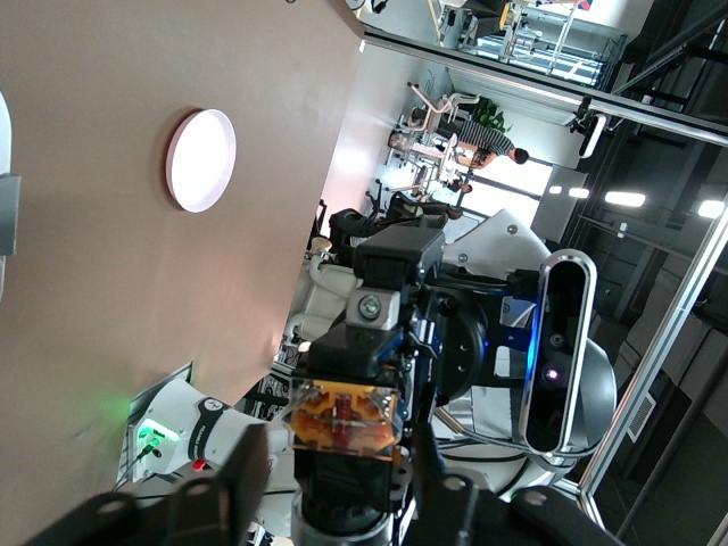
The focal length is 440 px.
Which would the camera see as farther away: the surface at 309,203 or the surface at 371,373?

the surface at 309,203

what depth is the surface at 42,416 at

0.658 metres

How far is the surface at 330,456 from where the picture was taken?

0.136 metres

